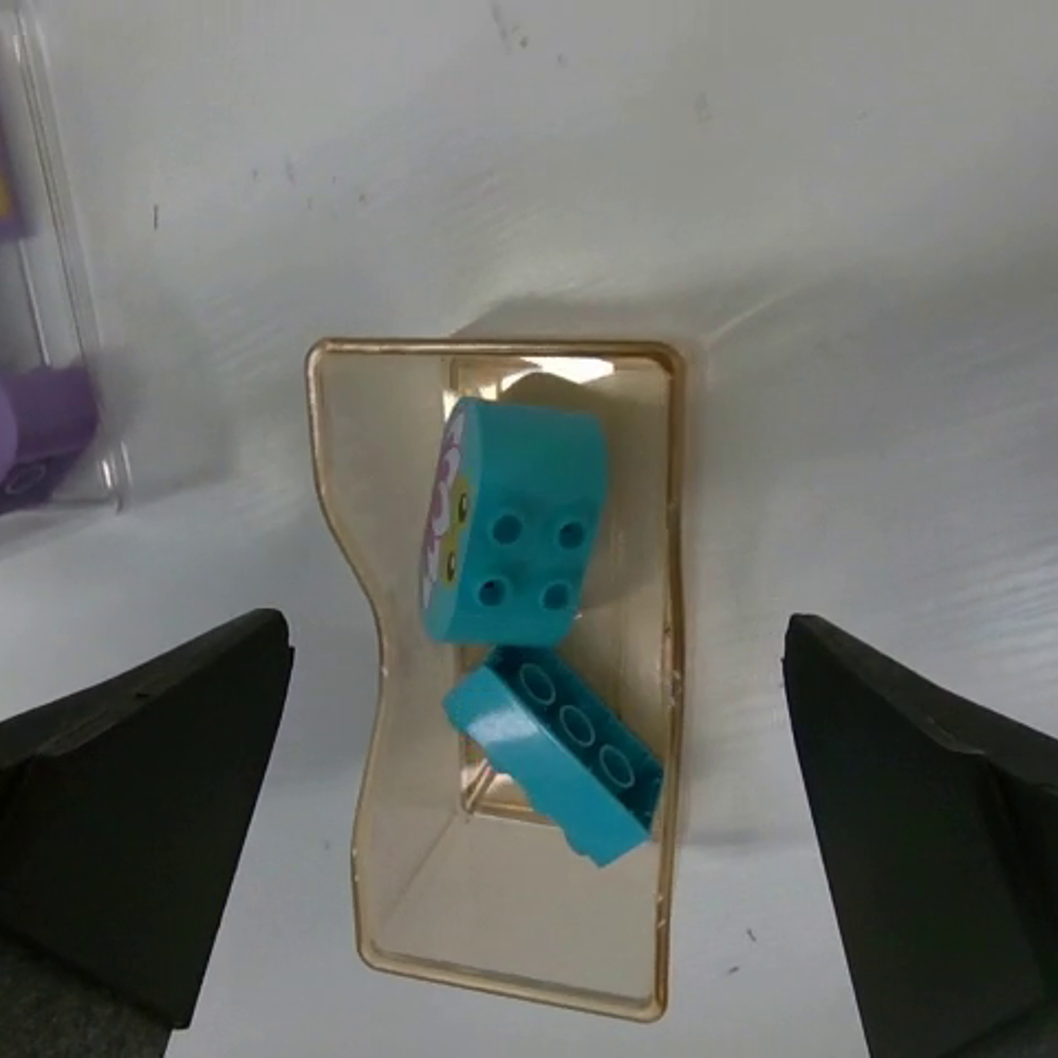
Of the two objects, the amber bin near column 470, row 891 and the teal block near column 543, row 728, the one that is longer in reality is the amber bin.
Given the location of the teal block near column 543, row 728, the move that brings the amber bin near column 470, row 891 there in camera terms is 2.2 cm to the right, 5.3 cm up and 2.3 cm back.
